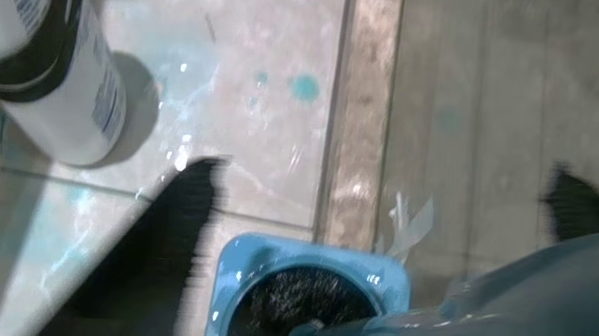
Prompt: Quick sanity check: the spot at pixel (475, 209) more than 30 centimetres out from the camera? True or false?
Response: true

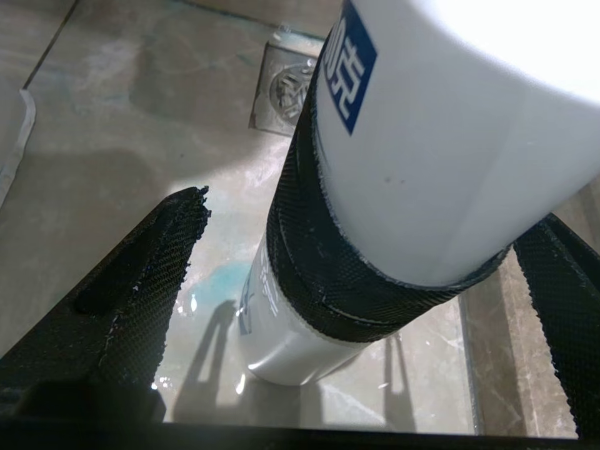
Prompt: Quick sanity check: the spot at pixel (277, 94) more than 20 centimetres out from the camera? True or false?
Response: true

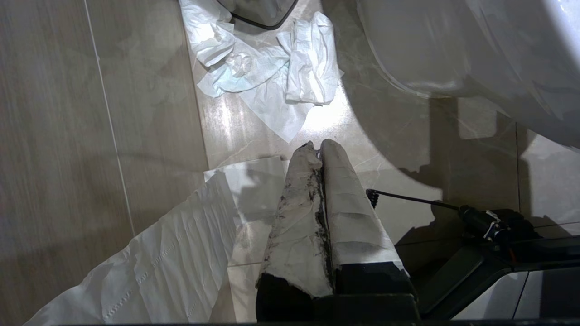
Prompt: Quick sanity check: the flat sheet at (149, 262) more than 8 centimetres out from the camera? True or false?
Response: true

